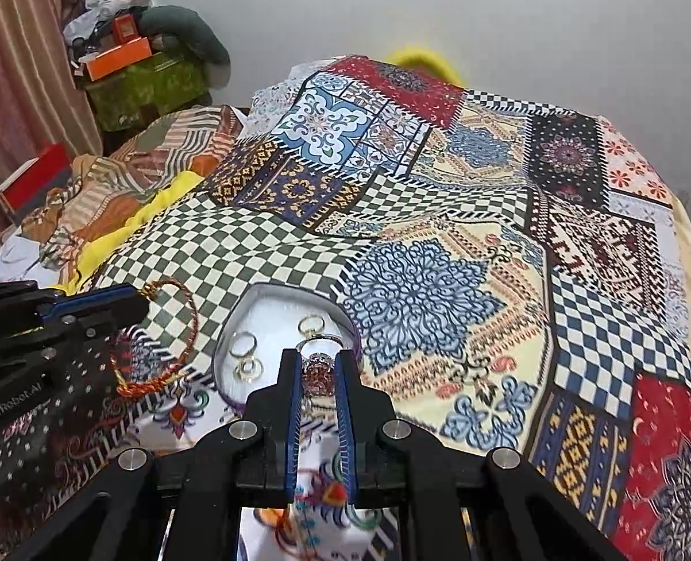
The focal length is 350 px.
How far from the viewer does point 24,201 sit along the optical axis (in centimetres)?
76.3

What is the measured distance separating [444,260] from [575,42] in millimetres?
1179

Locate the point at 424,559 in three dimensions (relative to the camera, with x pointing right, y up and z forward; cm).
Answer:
(1.4, -4.6, 4.4)

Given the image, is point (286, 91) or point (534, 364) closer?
point (534, 364)

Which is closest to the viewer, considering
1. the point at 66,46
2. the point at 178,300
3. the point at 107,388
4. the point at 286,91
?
the point at 107,388

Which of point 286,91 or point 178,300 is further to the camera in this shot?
point 286,91

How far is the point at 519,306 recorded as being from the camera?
239mm

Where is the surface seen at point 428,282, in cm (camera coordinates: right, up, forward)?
(6.8, -0.2, 28.5)

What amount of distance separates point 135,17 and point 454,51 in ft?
4.158

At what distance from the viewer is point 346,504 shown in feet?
0.515

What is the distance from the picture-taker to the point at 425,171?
47.9cm

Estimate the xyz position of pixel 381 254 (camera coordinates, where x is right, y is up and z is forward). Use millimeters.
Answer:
(31, 22, 306)

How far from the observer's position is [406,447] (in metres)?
0.074

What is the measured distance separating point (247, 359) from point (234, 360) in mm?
10

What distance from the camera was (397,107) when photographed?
1.788ft

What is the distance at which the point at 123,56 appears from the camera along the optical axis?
0.999m

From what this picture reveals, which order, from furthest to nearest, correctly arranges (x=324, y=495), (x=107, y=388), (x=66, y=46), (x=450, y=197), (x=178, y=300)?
(x=66, y=46), (x=450, y=197), (x=178, y=300), (x=324, y=495), (x=107, y=388)

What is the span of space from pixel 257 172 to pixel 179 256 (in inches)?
6.82

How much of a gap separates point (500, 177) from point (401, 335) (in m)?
0.326

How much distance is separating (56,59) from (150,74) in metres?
0.580

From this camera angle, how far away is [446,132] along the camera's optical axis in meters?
0.546

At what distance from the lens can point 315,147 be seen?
47.8 cm
